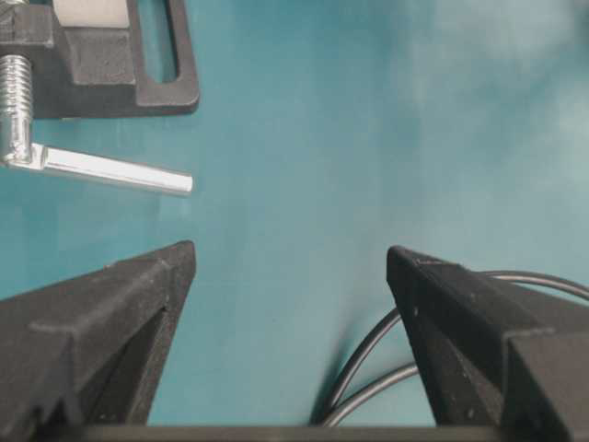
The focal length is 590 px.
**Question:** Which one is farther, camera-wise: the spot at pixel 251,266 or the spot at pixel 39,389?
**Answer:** The spot at pixel 251,266 is further away.

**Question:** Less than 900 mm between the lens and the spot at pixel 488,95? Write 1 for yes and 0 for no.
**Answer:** 1

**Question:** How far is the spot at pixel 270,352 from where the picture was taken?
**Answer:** It's about 266 mm away.

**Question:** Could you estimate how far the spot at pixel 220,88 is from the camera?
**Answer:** 313 mm or so.

